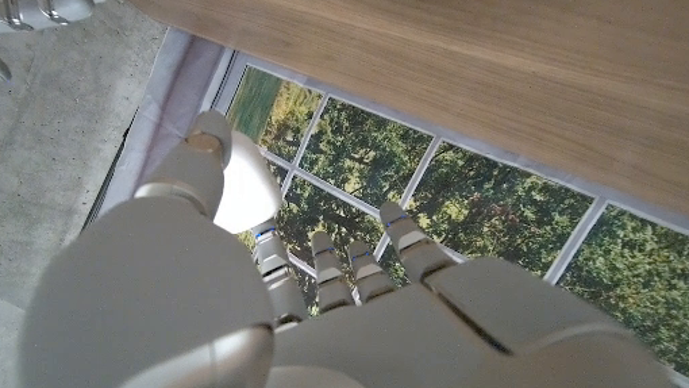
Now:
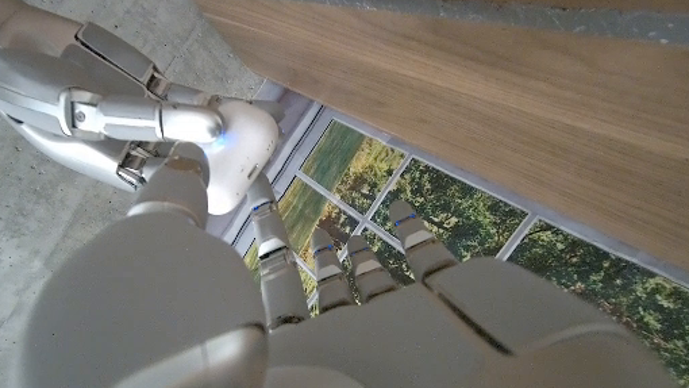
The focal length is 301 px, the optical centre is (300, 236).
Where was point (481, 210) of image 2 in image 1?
[394, 140]
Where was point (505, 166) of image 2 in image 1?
[408, 95]
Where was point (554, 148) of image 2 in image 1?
[440, 72]
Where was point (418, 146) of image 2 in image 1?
[332, 84]
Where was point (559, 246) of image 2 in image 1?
[460, 163]
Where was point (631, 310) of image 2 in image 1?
[515, 208]
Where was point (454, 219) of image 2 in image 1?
[373, 153]
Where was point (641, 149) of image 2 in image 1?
[501, 66]
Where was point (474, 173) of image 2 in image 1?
[384, 105]
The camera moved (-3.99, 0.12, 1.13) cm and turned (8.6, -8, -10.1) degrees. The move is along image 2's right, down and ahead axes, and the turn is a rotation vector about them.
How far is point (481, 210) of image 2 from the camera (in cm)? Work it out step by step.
In image 1: (394, 140)
Lens distortion: small, but non-square pixels can throw off triangulation
Depth ≈ 43.6 cm
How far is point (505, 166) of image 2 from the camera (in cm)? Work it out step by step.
In image 1: (408, 95)
Lens distortion: small, but non-square pixels can throw off triangulation
Depth ≈ 38.2 cm
